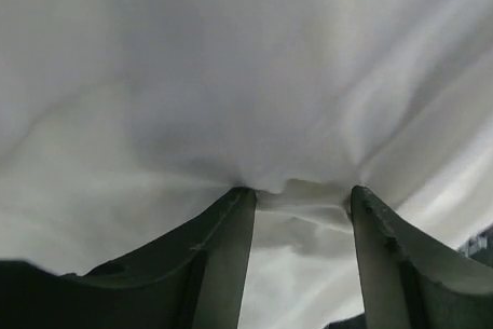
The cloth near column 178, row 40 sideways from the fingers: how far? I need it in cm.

Just about 3.3 cm to the left.

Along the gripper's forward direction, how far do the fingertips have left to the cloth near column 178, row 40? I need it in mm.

I'd say 14 mm.

